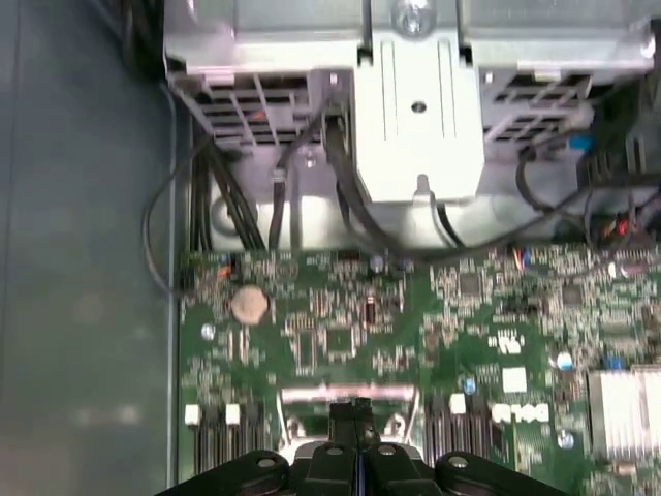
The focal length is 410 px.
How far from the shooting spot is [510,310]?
0.750 feet

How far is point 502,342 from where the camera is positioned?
0.746 ft

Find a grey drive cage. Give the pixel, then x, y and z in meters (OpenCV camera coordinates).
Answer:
[417, 103], at (0.034, -0.057, 0.156)

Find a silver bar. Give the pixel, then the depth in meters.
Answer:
(345, 394), 0.224 meters

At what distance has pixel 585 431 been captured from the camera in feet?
0.732

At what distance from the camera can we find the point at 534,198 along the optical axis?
0.223 meters

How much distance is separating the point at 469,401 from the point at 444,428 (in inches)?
0.86

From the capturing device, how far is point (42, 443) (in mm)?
119

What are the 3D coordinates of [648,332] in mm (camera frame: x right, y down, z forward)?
(180, 45, 228)

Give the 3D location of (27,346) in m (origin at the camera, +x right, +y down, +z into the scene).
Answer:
(-0.084, 0.026, 0.113)

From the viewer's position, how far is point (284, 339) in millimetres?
227

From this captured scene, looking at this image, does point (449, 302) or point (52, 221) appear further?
point (449, 302)

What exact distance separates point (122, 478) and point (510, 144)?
263 mm

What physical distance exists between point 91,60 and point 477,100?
5.77 inches

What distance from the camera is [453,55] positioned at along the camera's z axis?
0.517 ft

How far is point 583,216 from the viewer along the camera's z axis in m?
0.232

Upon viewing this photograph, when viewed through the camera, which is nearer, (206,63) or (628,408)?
(206,63)

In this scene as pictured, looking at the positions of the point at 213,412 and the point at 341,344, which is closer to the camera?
the point at 213,412

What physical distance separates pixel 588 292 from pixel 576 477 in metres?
0.101
